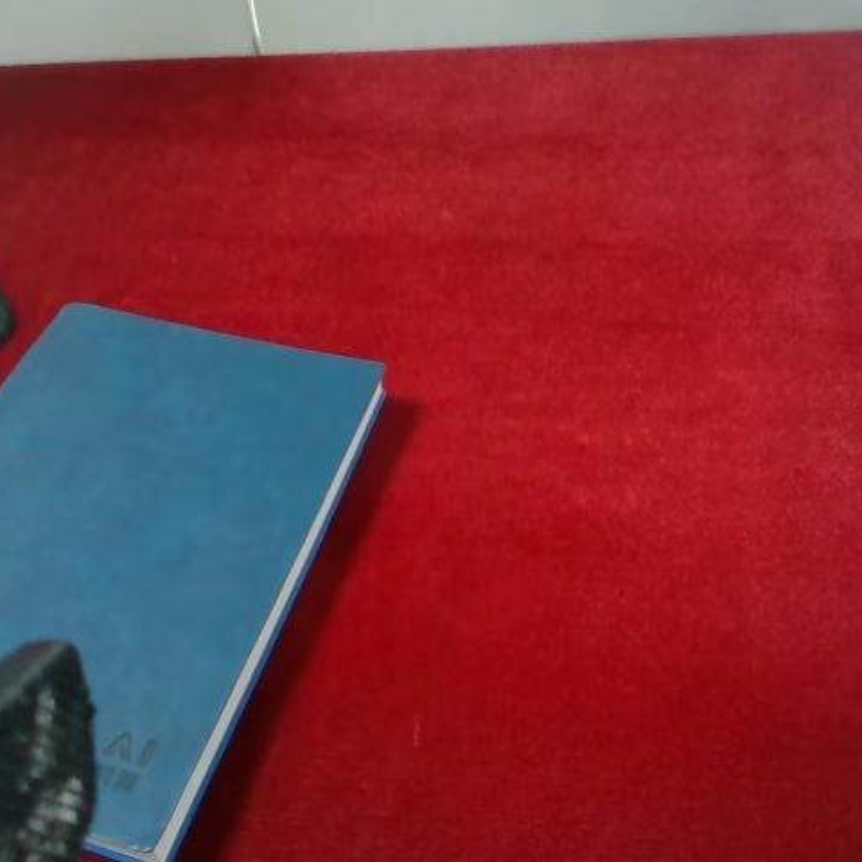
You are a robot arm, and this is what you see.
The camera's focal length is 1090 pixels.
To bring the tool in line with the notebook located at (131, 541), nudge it left.
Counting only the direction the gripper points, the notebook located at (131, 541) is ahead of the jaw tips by 26.9 cm.
